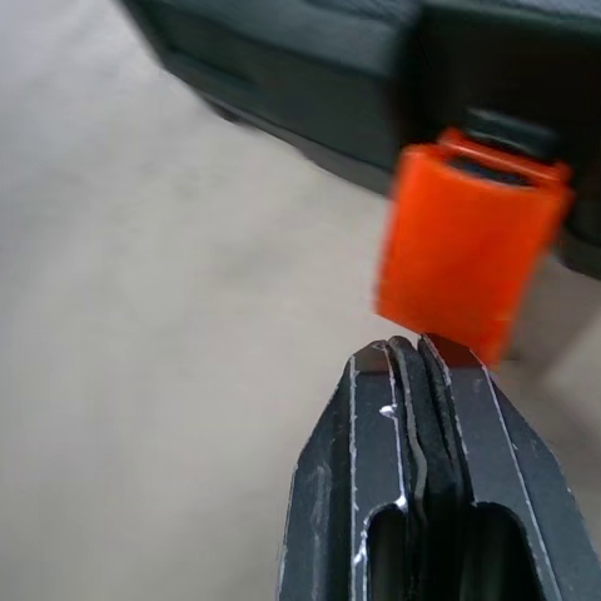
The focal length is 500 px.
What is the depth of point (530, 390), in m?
0.104
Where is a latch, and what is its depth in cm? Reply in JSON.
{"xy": [466, 244], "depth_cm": 8.2}
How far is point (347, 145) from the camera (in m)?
0.113
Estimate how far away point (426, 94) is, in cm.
9.2
